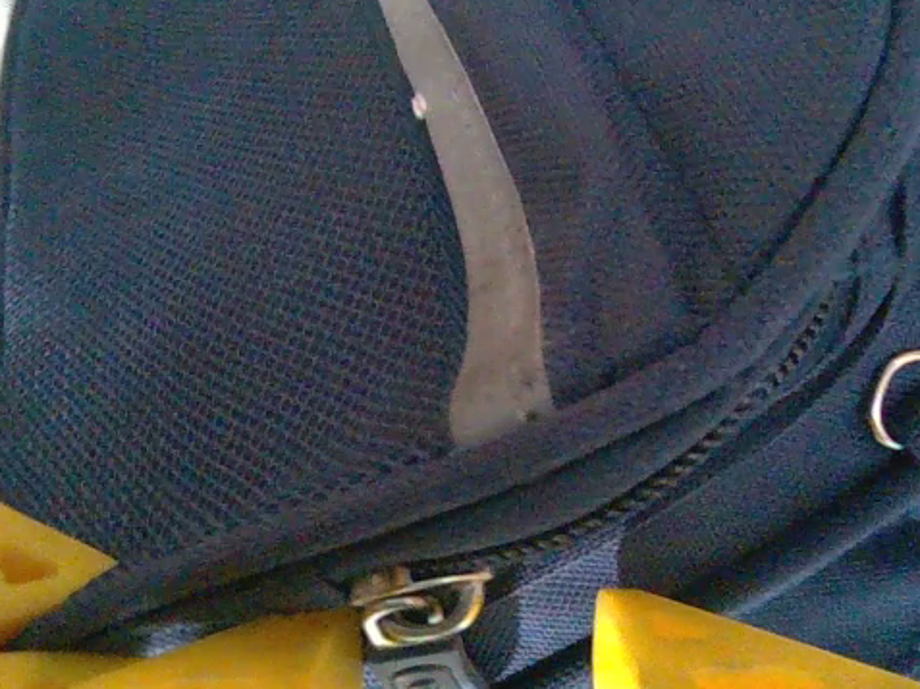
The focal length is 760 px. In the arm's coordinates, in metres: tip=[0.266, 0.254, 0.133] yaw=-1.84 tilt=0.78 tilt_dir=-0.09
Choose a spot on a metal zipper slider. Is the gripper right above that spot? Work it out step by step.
Metal zipper slider: at (413, 620)
Going straight down, the gripper lands at: (475, 638)
Error right in the image ≈ -0.006 m
Error up in the image ≈ 0.002 m
Image right, in the arm's axes = (cos(yaw), sin(yaw)) = (cos(-1.84), sin(-1.84)) = (-0.266, -0.964)
Image up, in the arm's axes = (-sin(yaw), cos(yaw)) = (0.964, -0.266)
Move = error right * image right + error up * image up = -0.006 * (-0.266, -0.964) + 0.002 * (0.964, -0.266) = (0.004, 0.005) m
Goal = tip + move = (0.266, 0.254) + (0.004, 0.005) = (0.270, 0.259) m
Length of the move = sqrt(0.004^2 + 0.005^2) = 0.006 m
Lined up (within 0.02 m)? 0.006 < 0.02, so yes
